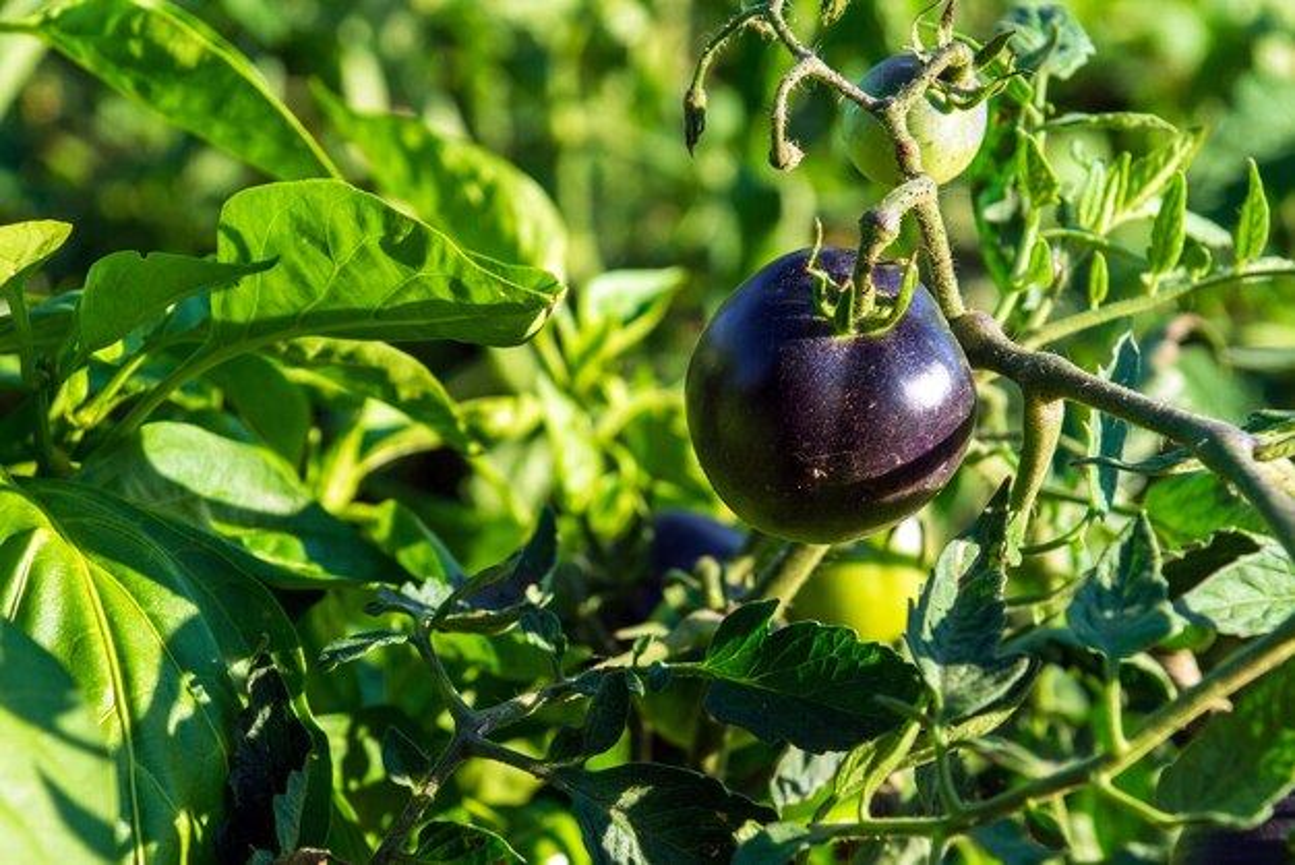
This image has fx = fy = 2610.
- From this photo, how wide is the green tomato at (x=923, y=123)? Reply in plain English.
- 1.0 inches
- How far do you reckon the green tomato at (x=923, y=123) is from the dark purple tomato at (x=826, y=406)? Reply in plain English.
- It's about 2.6 inches.
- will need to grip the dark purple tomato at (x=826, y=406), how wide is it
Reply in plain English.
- Maybe 2.0 inches.
